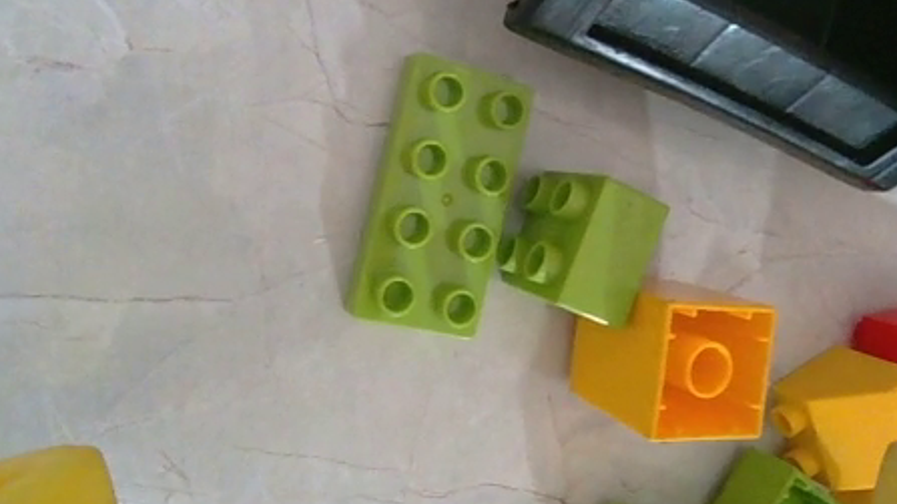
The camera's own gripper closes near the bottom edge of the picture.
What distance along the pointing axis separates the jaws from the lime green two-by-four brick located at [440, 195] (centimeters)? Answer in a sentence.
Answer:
Depth-wise, along the approach, the lime green two-by-four brick located at [440, 195] lies in front of the fingers by 9.8 cm.
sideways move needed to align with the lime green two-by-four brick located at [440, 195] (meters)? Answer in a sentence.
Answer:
Seen from the wrist camera, the lime green two-by-four brick located at [440, 195] is offset from the fingertips by 0.011 m left.
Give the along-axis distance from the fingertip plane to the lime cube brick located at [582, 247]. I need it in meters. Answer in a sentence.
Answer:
Along where the gripper points, the separation between its tips and the lime cube brick located at [582, 247] is 0.085 m.
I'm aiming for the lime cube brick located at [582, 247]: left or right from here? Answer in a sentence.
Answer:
To center on the lime cube brick located at [582, 247], the arm must translate right.
